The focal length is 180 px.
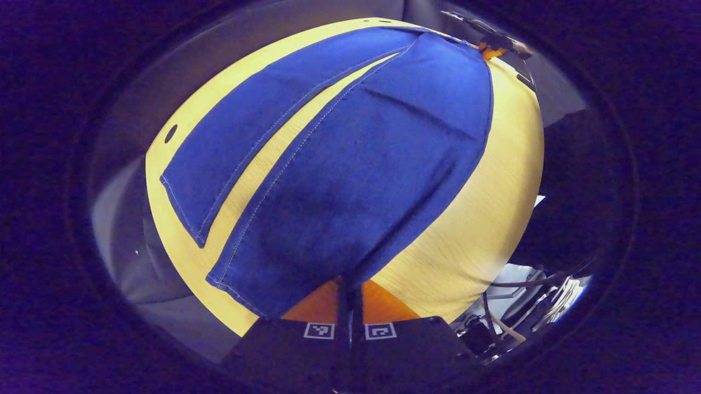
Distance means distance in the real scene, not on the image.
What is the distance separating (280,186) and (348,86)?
0.536 ft

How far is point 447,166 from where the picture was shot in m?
0.152

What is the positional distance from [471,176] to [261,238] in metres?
0.228

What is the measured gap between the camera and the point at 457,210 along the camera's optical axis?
0.490ft

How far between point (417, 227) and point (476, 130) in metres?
0.156

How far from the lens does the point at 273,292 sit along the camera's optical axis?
0.458 feet

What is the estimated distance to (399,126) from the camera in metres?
0.162

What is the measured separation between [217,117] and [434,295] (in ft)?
1.276

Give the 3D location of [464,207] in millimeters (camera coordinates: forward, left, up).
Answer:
(150, -115, -8)

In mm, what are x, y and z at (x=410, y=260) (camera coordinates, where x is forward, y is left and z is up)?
(144, -54, -61)

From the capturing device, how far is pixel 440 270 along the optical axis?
142mm

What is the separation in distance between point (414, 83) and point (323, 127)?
14.3 cm

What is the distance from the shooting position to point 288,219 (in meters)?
0.155

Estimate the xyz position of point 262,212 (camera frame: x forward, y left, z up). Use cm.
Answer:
(15.9, 8.8, -1.3)

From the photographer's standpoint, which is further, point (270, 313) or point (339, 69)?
point (339, 69)

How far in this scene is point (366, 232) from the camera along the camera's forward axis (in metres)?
0.148

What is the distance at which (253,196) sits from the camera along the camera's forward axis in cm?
16.3

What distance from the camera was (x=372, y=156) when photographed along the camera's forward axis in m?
0.158

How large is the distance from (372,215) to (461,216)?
92 millimetres
